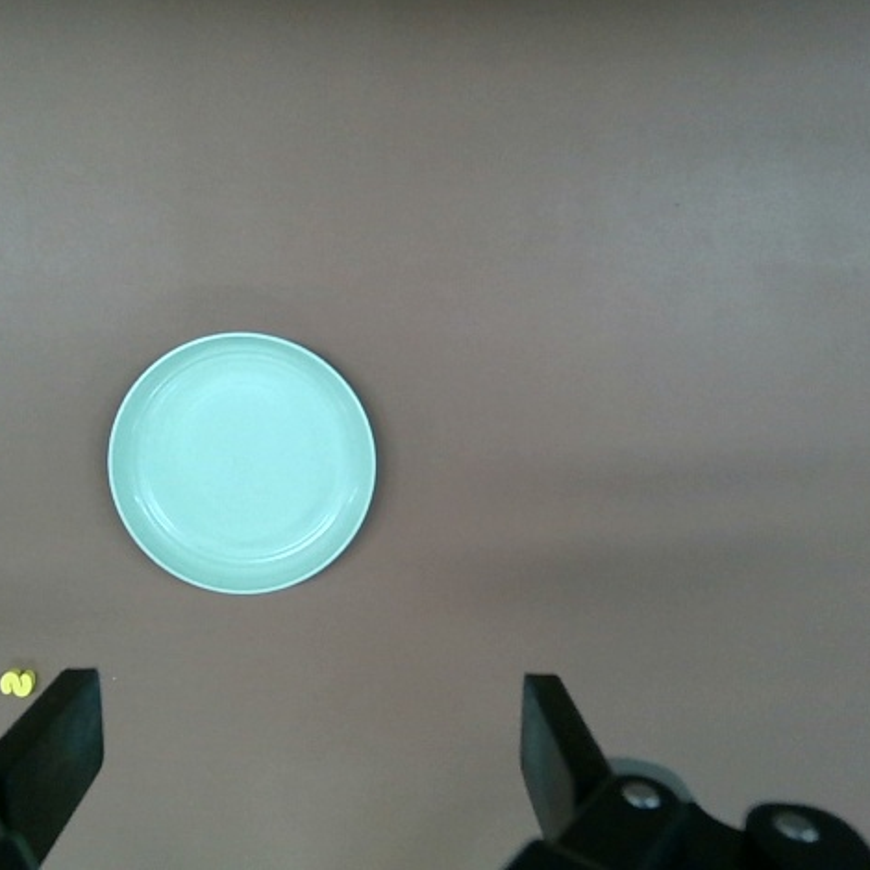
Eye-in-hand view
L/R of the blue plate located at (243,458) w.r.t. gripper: left
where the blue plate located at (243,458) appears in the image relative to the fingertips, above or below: above
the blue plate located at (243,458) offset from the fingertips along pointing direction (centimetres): 39
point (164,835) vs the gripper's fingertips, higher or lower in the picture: lower
